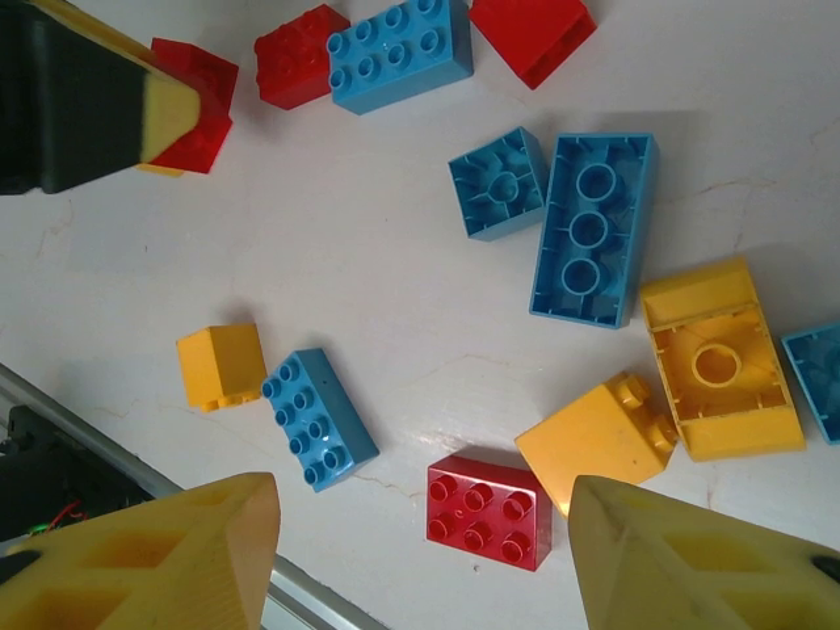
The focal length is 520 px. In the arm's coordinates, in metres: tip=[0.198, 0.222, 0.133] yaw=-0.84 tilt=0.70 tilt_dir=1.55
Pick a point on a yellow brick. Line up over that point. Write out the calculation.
Yellow brick: pixel (608, 433)
Where the gripper would land: (566, 415)
Offset right in the picture ≈ 0.013 m
Offset up in the picture ≈ -0.005 m
Picture right, in the arm's axes = (cos(yaw), sin(yaw)) = (cos(-0.84), sin(-0.84)) = (0.667, -0.745)
Picture up, in the arm's axes = (-sin(yaw), cos(yaw)) = (0.745, 0.667)
Move = offset right × picture right + offset up × picture up = 0.013 × (0.667, -0.745) + (-0.005) × (0.745, 0.667) = (0.005, -0.013) m
Target = tip + move = (0.198, 0.222) + (0.005, -0.013) = (0.203, 0.209) m
Length of the move = √(0.005² + (-0.013)²) = 0.014 m
Lined up to begin with (within 0.02 m)? 0.014 < 0.02, so yes
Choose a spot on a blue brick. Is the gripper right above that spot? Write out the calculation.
Blue brick: pixel (412, 49)
Where the gripper would land: (566, 415)
Offset right in the picture ≈ -0.067 m
Offset up in the picture ≈ 0.144 m
Picture right, in the arm's axes = (cos(yaw), sin(yaw)) = (cos(-0.84), sin(-0.84)) = (0.667, -0.745)
Picture up, in the arm's axes = (-sin(yaw), cos(yaw)) = (0.745, 0.667)
Move = offset right × picture right + offset up × picture up = -0.067 × (0.667, -0.745) + 0.144 × (0.745, 0.667) = (0.063, 0.146) m
Target = tip + move = (0.198, 0.222) + (0.063, 0.146) = (0.261, 0.368) m
Length of the move = √(0.063² + 0.146²) = 0.159 m
Lined up (within 0.02 m)? 0.159 ≥ 0.02, so no
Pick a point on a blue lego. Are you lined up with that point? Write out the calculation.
Blue lego: pixel (601, 183)
Where the gripper would land: (566, 415)
Offset right in the picture ≈ 0.008 m
Offset up in the picture ≈ 0.079 m
Picture right, in the arm's axes = (cos(yaw), sin(yaw)) = (cos(-0.84), sin(-0.84)) = (0.667, -0.745)
Picture up, in the arm's axes = (-sin(yaw), cos(yaw)) = (0.745, 0.667)
Move = offset right × picture right + offset up × picture up = 0.008 × (0.667, -0.745) + 0.079 × (0.745, 0.667) = (0.064, 0.047) m
Target = tip + move = (0.198, 0.222) + (0.064, 0.047) = (0.262, 0.269) m
Length of the move = √(0.064² + 0.047²) = 0.079 m
Lined up (within 0.02 m)? 0.079 ≥ 0.02, so no
